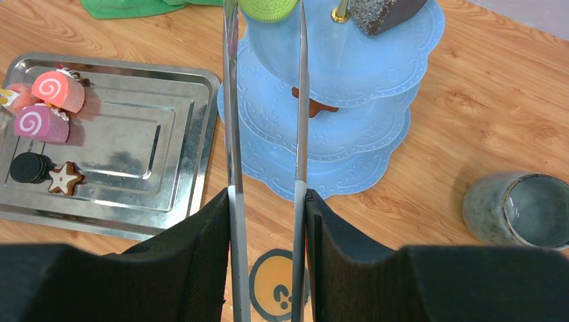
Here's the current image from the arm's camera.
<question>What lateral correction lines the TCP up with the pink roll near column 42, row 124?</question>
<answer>Roughly 334 mm left.</answer>
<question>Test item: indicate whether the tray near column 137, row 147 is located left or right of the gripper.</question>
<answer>It's left for the tray near column 137, row 147.</answer>
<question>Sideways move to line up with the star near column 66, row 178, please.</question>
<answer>Close to 308 mm left.</answer>
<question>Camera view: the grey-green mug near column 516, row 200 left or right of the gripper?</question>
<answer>Easy: right.</answer>
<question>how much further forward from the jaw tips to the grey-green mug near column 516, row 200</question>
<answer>About 116 mm.</answer>
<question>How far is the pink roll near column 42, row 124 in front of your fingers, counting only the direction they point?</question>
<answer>Still 217 mm.</answer>
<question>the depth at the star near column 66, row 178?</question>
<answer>Depth: 415 mm.</answer>
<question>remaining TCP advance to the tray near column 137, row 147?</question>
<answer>Around 208 mm forward.</answer>
